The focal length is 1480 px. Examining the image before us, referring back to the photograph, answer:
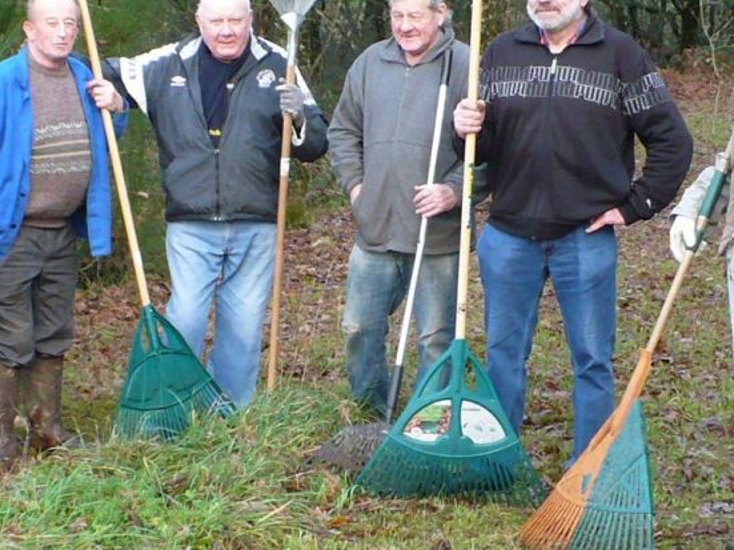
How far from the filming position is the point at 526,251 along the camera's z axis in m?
5.60

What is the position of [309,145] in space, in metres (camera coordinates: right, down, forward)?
(-0.24, -0.54, 6.14)

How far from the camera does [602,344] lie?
223 inches

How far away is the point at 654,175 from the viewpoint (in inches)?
216

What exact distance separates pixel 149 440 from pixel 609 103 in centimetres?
216

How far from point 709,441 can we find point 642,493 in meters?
2.01

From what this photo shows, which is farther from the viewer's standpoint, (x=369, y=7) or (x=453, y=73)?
(x=369, y=7)

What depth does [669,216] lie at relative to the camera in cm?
1472

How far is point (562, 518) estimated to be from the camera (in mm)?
5094

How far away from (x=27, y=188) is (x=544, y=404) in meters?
2.94

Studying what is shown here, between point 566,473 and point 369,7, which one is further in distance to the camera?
point 369,7

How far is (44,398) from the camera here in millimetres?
6375

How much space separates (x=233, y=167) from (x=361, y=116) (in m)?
0.56

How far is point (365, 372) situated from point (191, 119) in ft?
4.23

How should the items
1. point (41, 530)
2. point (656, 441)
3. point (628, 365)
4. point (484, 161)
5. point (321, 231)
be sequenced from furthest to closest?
point (321, 231) > point (628, 365) > point (656, 441) > point (484, 161) > point (41, 530)

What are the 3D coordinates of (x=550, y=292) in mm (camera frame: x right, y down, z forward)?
(1224, 114, 10045)

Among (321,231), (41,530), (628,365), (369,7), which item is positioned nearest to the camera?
(41,530)

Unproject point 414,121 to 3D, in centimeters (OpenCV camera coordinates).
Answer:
(19, -61, 590)

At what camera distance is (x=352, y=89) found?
605 cm

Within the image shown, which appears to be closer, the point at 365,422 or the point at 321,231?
the point at 365,422

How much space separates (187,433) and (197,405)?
261mm

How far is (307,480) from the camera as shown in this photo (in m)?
5.65

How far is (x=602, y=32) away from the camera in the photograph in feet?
18.0
